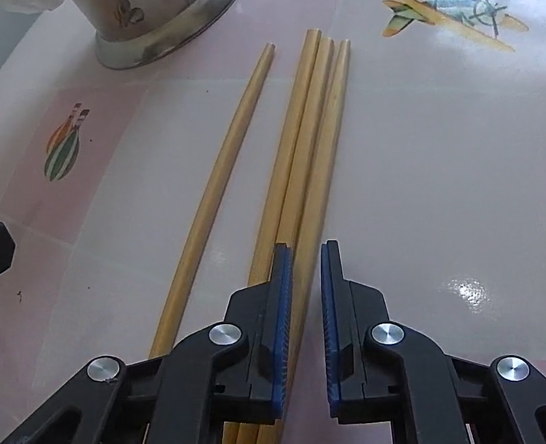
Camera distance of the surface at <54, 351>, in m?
0.16
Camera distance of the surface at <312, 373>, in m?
0.12
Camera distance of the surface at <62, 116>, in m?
0.23
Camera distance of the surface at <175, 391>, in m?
0.07
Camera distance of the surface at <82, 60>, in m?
0.25
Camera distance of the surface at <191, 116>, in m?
0.19
